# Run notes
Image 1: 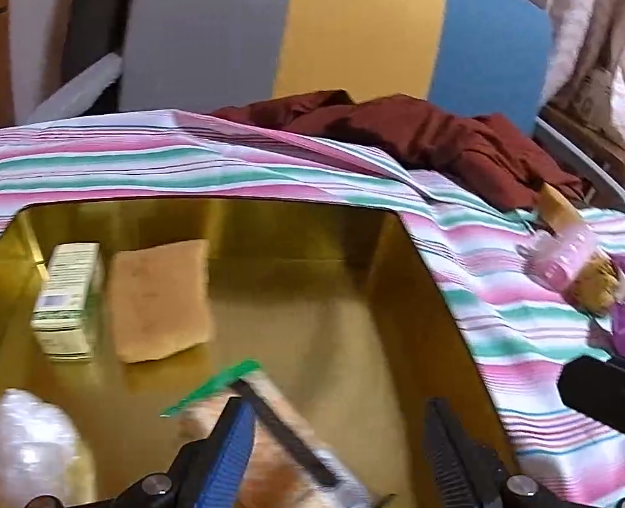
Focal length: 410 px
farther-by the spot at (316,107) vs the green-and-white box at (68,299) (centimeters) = 40.8
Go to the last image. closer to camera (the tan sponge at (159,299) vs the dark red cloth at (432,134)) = tan sponge
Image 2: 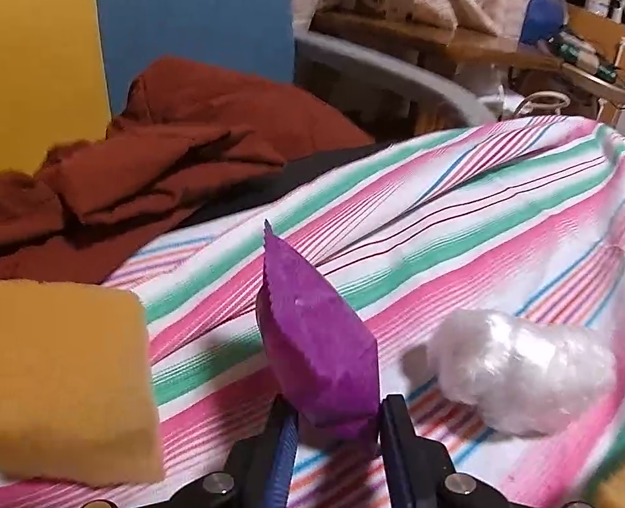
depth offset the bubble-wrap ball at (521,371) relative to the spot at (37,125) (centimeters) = -42.9
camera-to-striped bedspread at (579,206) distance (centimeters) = 26.2
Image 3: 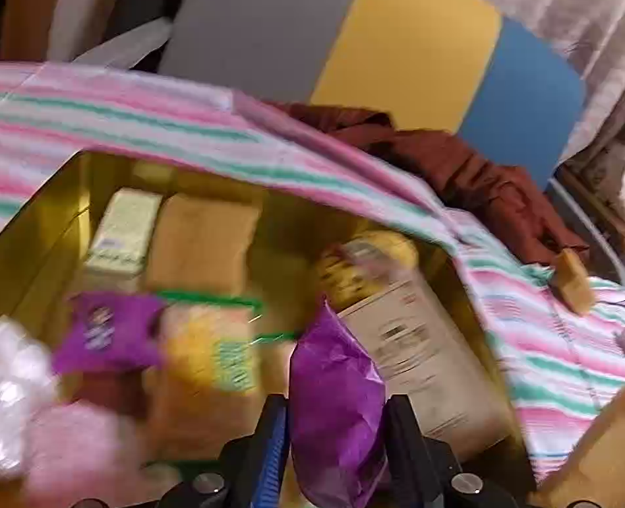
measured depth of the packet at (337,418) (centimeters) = 10.2
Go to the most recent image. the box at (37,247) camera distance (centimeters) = 19.8
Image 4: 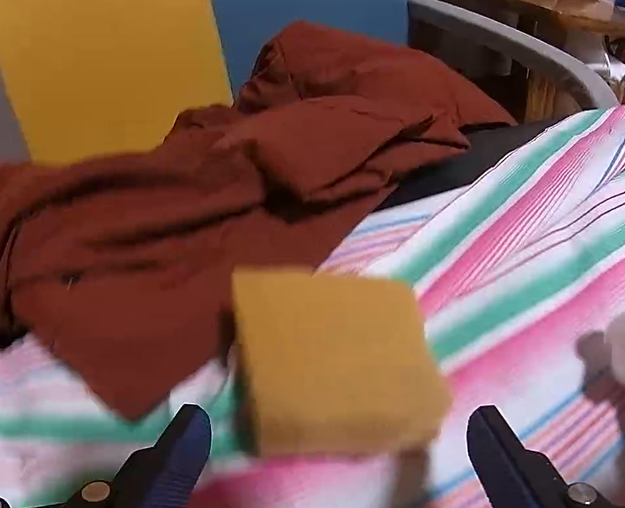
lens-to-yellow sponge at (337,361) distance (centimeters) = 11.7
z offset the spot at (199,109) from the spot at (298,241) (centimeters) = 23.2
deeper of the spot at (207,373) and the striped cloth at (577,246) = striped cloth at (577,246)
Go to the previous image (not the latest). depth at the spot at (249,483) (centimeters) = 7.4
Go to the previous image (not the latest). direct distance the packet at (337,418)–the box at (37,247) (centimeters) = 20.0
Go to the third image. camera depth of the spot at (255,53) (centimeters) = 85.5
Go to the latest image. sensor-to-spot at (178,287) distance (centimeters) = 16.2
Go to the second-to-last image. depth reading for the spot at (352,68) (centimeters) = 88.8
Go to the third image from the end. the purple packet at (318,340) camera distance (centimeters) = 9.9
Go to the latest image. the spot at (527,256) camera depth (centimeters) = 18.8
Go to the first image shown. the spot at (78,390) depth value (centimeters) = 18.9
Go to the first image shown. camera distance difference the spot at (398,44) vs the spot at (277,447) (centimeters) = 71.7
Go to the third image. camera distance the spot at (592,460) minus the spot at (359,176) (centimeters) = -33.3
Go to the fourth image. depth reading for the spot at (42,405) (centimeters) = 15.3
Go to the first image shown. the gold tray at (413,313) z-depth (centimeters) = 24.0
